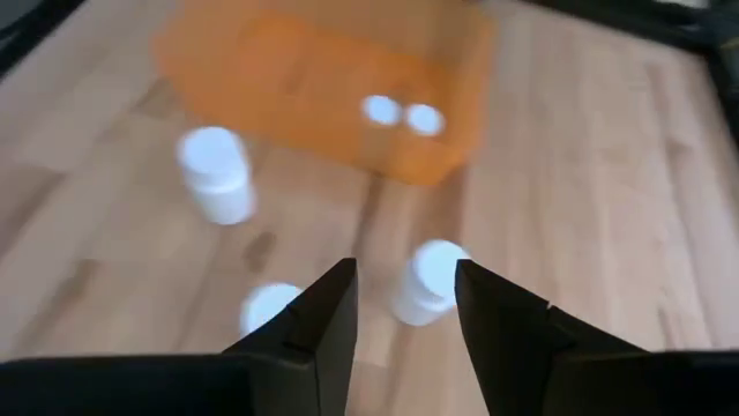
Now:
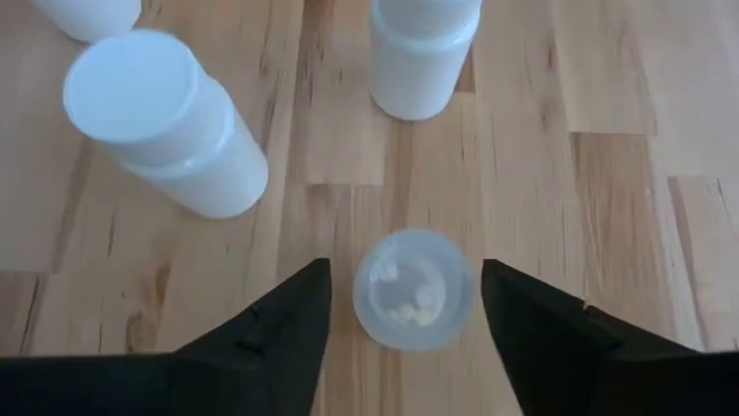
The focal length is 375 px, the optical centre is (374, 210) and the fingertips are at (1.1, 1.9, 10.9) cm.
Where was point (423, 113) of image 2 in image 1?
[419, 323]
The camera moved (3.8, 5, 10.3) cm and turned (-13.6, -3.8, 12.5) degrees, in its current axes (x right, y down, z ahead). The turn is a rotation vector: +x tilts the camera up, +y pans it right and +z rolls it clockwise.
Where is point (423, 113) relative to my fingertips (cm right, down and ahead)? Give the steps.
Same point in image 1: (419, 323)
Lens distortion: small
Corrected for the turn = (419, 323) rotated by (13.6, 3.8, -12.5) degrees = (456, 218)
Shift in y = 218 - 113 = 105 px
Pixels from centre = 218 - 210 = 8 px
Depth = (focal length * move down - pixels from centre * move ahead) / shift = (375 * 5 - 8 * 10.3) / 105 = (1875 - 82.4) / 105 = 1792.6 / 105 = 17.1 cm
Right of the camera = (x - centre x) * depth / focal length = (423 - 374) * 17.1 / 375 = 2.2 cm
Down from the camera = (y - centre y) * depth / focal length = (113 - 210) * 17.1 / 375 = -4.4 cm
Offset = (right, down, depth) - fingertips = (2.2, -4.4, 17.1) - (1.1, 1.9, 10.9) = (1.1, -6.3, 6.2) cm
If I closed now, would that point be between the fingertips? no
